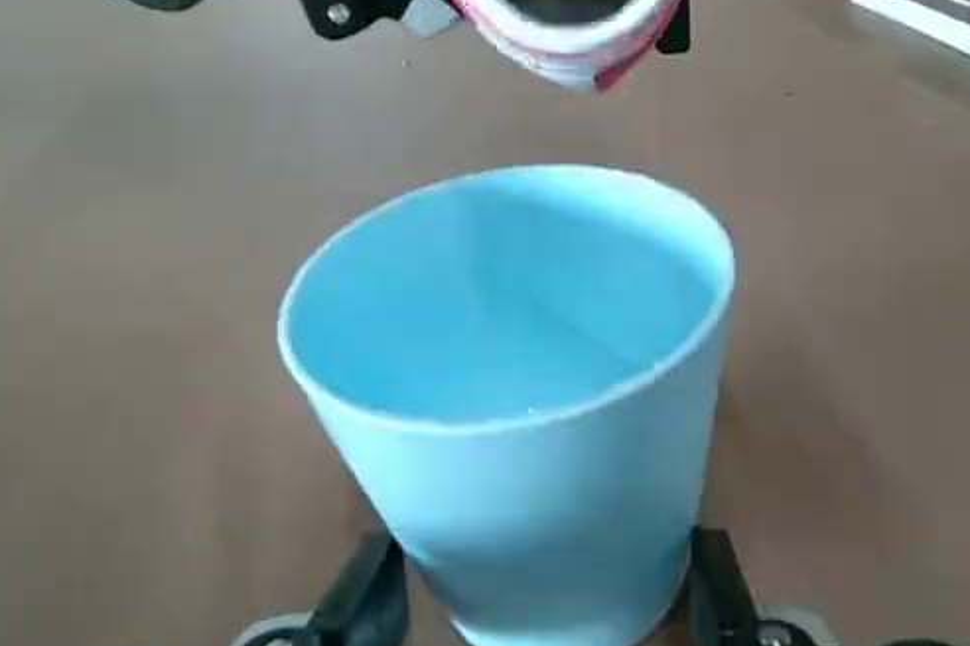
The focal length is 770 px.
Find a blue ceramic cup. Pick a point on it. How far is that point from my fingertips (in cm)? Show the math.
Where the fingertips would meet: pixel (552, 560), depth ≈ 15.6 cm
Blue ceramic cup: pixel (501, 343), depth ≈ 17.0 cm
Ahead = object depth - fingertip depth = 17.0 - 15.6 = 1.4 cm
Right of the fingertips ≈ -1.2 cm
Down from the fingertips ≈ -4.3 cm
Distance = √(ahead² + right² + down²) = √(1.4² + (-1.2)² + (-4.3)²) = 4.7 cm
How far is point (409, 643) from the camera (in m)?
0.167
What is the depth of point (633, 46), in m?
0.145
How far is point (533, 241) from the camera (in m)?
0.162
